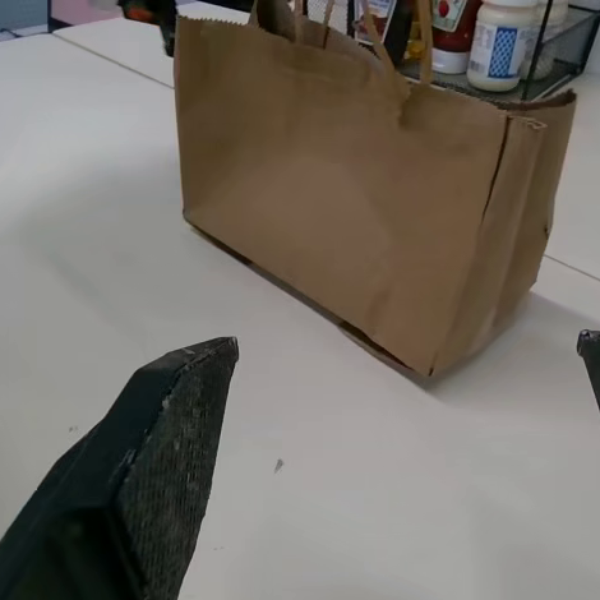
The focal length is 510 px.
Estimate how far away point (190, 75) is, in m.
0.286
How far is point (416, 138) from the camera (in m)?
0.219
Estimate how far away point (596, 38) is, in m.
0.623
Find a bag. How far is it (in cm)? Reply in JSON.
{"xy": [396, 198], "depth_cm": 23.5}
